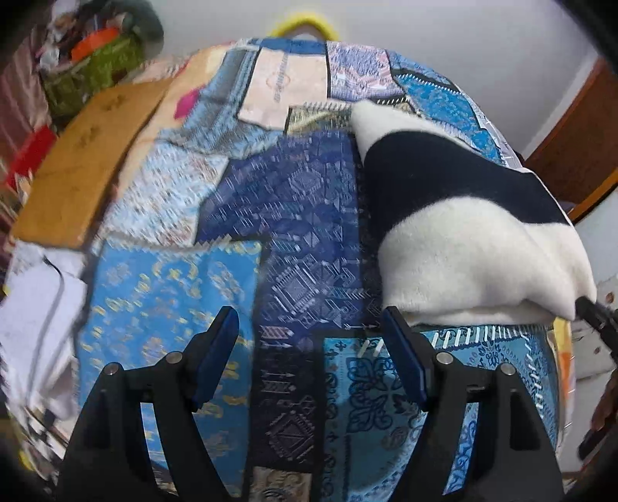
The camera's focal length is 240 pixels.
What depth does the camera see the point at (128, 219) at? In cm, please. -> 20.2
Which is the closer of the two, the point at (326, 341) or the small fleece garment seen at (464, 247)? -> small fleece garment seen at (464, 247)
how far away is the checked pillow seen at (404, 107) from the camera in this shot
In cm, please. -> not in view
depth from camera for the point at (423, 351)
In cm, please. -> 7.7
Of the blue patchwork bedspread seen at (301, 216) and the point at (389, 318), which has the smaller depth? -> point at (389, 318)
